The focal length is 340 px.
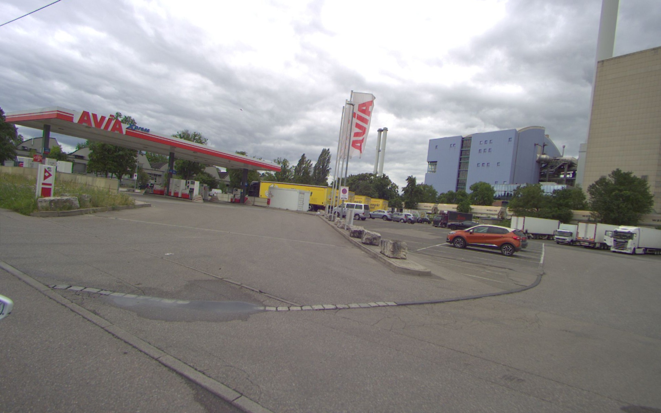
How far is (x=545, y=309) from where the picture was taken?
21.6 ft

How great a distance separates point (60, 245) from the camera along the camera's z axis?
24.0 feet

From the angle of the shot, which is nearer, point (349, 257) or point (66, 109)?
point (349, 257)

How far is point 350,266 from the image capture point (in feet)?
29.0

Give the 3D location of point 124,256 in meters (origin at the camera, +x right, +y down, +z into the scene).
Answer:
(-4.25, 0.81, 6.96)

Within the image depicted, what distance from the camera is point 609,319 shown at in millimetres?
6415

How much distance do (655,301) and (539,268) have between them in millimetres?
5356

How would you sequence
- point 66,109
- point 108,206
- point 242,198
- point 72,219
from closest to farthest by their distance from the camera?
point 72,219, point 108,206, point 66,109, point 242,198

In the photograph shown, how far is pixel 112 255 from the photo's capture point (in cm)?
694

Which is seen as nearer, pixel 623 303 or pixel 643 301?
pixel 623 303

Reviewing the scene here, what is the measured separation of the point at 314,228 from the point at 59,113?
19.3 m

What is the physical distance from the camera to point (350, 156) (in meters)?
26.2

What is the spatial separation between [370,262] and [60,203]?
1068 cm

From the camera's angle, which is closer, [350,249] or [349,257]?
[349,257]

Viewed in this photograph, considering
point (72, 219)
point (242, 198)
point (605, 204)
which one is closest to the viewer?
point (72, 219)

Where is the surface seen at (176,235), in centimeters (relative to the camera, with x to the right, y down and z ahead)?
(-486, 59, 1062)

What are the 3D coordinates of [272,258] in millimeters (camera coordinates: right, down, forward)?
(-1514, 1052, 8682)

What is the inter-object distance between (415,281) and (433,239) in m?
17.9

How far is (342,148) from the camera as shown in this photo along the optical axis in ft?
94.8

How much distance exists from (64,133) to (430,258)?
3560 centimetres

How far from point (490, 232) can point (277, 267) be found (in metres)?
15.8

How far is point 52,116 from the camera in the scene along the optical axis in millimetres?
23612

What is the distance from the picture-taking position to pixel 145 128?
92.8 feet
